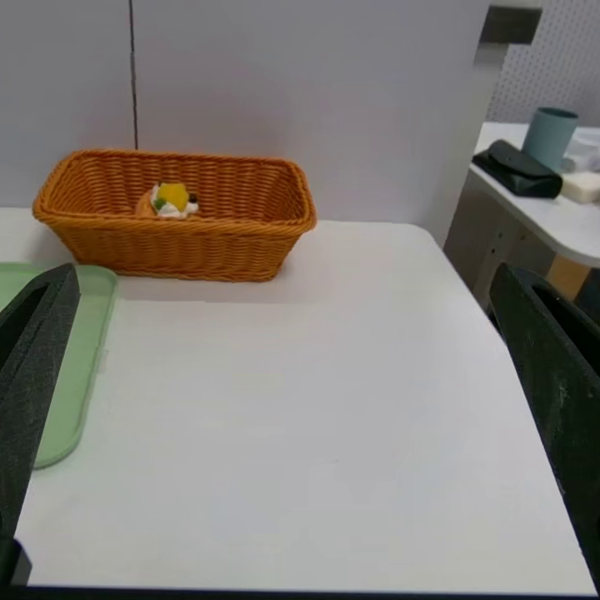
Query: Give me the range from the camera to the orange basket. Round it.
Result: 0.56 meters
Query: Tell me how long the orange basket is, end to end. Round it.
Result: 0.28 meters
